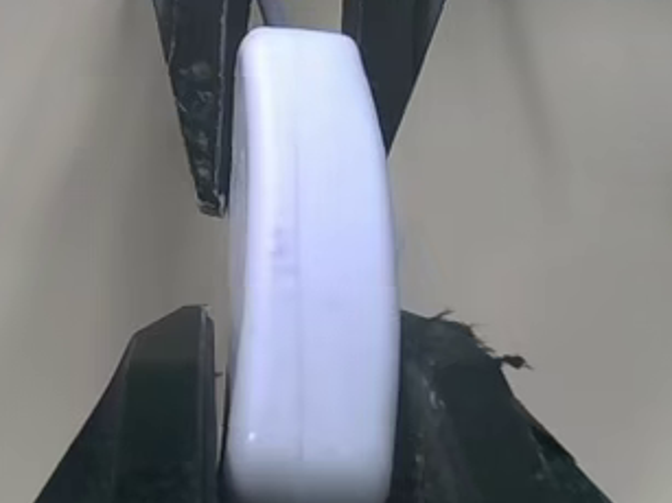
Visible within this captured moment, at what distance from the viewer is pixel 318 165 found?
0.265 ft

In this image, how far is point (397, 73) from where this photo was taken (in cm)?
10.6

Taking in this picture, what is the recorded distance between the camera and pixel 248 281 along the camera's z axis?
0.245ft

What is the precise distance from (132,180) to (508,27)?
12.5 centimetres

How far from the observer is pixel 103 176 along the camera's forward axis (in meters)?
0.223

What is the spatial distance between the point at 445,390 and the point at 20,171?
0.178m

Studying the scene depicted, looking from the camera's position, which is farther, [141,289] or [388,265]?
[141,289]

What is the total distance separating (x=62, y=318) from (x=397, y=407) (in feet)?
0.449

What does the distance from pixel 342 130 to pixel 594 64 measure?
7.65 inches

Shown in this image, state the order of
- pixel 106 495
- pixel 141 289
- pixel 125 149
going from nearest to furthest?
pixel 106 495 < pixel 141 289 < pixel 125 149

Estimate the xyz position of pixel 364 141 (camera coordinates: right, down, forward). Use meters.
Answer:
(0.003, -0.011, 0.084)

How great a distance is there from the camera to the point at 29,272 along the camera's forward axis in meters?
0.201

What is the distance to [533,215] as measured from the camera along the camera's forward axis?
220 millimetres

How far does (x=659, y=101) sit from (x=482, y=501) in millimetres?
210

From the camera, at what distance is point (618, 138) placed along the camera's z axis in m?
0.240

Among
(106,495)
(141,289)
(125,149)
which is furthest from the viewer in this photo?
(125,149)

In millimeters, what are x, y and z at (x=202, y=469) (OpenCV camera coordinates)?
(-10, 17, 66)

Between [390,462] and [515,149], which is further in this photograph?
[515,149]

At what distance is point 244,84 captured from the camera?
8.9cm

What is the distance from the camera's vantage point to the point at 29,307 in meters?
0.194

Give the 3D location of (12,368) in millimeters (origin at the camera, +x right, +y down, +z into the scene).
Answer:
(-71, 26, 183)

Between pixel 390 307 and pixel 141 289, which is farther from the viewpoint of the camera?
pixel 141 289

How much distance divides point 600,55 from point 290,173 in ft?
0.675
